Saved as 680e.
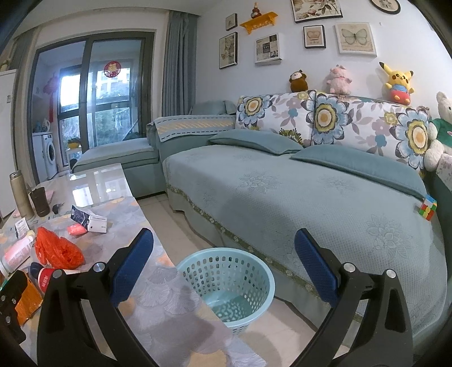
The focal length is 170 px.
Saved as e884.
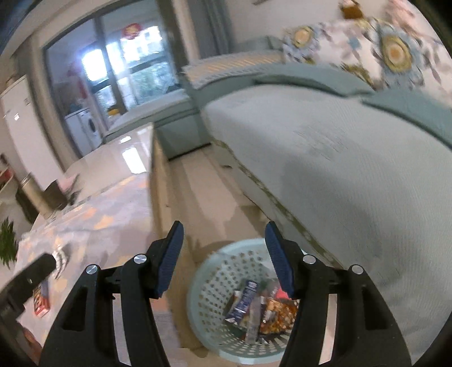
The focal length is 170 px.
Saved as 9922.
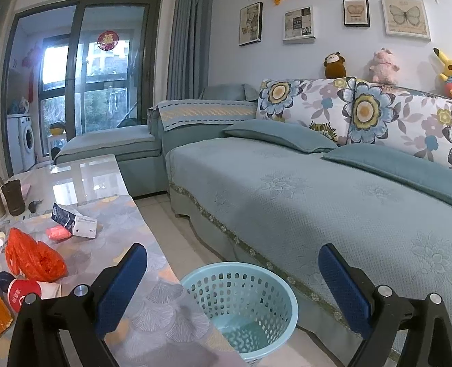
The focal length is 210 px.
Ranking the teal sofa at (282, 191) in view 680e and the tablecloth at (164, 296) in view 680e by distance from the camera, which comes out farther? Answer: the teal sofa
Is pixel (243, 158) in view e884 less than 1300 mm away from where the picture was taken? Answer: yes
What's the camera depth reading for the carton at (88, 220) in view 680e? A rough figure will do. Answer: approx. 289 mm
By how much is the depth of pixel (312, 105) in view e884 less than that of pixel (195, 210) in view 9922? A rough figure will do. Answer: 506 mm
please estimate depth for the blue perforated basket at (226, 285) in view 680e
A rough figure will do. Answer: approx. 534 mm
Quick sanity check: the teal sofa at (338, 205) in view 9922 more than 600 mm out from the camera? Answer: no
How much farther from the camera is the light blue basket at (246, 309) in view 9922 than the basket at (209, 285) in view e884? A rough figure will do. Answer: 180 mm
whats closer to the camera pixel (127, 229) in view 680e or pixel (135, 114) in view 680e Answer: pixel (127, 229) in view 680e
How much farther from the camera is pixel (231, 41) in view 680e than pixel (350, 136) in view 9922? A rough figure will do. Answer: 627 mm
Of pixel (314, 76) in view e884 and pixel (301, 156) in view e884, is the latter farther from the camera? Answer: no
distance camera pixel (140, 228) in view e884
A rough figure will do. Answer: approx. 262 mm
